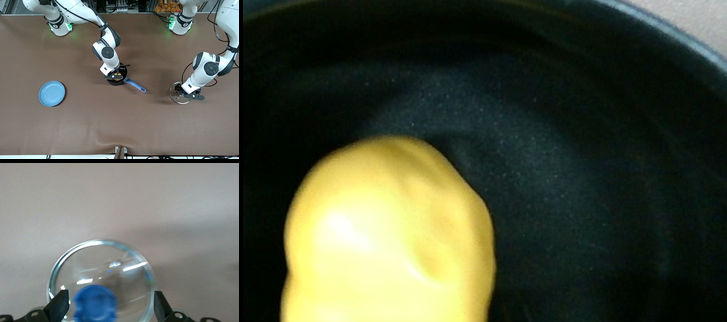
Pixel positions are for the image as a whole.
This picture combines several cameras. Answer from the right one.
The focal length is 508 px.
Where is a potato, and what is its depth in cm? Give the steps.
Pixel: (386, 291)
Endpoints: (282, 290), (489, 301)
Size in the image = √((489 − 282)² + (301 − 290)²) = 207 px
Real size ≈ 5.0 cm
Distance from the camera = focal length × real size / size in the image = 508 × 5.0 / 207 = 12.3 cm
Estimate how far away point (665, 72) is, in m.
0.085
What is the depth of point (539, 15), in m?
0.085
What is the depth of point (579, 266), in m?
0.165
